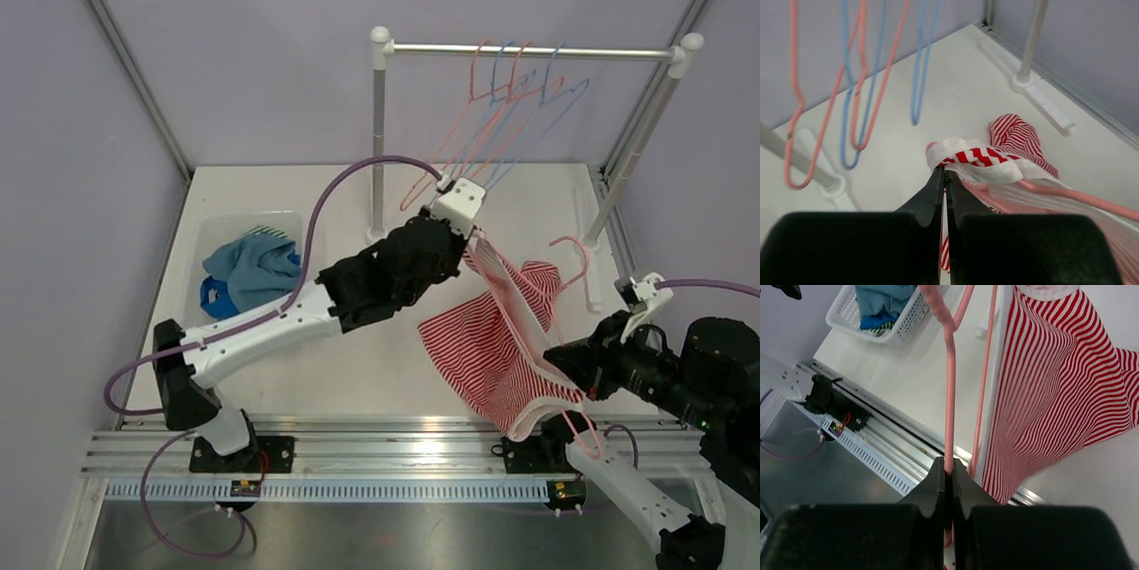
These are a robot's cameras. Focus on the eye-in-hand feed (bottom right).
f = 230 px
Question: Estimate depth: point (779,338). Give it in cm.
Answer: 73.2

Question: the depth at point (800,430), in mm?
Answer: 718

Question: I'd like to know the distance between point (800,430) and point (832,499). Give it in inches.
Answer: 10.5

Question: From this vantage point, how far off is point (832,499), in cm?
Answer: 60.8

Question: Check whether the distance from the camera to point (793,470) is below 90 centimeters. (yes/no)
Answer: Yes.

